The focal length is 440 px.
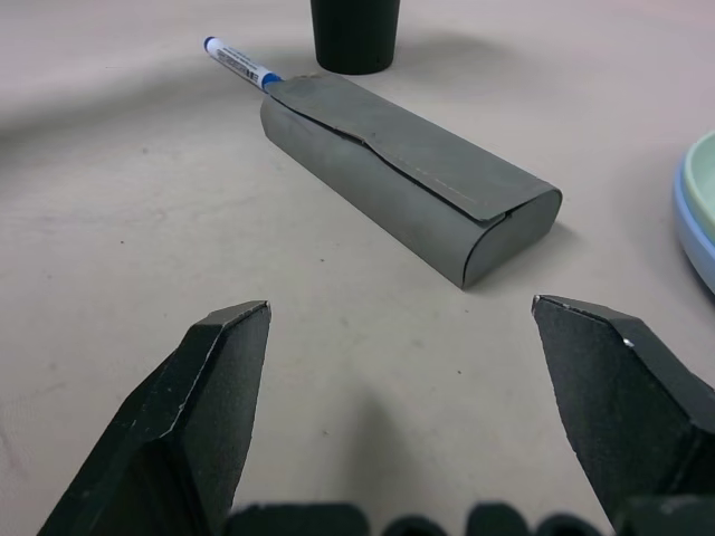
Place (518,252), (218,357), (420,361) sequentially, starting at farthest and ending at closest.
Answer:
(518,252)
(420,361)
(218,357)

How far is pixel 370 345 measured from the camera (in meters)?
0.14

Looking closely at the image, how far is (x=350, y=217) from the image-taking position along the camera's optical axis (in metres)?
0.18

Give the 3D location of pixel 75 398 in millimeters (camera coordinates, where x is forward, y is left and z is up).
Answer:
(121, 77, -36)

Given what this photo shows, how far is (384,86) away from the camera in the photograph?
28.0 cm

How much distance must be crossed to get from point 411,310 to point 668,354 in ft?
0.28

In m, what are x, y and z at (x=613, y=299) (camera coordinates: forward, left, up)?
(0.152, -0.091, -0.011)

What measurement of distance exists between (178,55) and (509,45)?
25.0 centimetres

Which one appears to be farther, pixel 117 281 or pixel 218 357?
pixel 117 281

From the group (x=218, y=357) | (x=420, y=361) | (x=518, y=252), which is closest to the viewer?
(x=218, y=357)

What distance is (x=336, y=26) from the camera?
273 mm

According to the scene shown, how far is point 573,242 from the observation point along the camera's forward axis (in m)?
0.17

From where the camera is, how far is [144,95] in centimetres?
26.3

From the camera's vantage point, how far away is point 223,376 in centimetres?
7.2

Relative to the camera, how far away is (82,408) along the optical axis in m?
0.12

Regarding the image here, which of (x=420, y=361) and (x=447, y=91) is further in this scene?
(x=447, y=91)

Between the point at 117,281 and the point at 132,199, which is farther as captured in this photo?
the point at 132,199

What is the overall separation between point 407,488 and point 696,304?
0.401 feet

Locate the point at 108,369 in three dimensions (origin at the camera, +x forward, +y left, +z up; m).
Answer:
(0.129, 0.071, -0.030)

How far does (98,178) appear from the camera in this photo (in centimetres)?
19.9

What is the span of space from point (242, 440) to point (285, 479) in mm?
30

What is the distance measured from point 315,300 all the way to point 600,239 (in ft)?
0.39
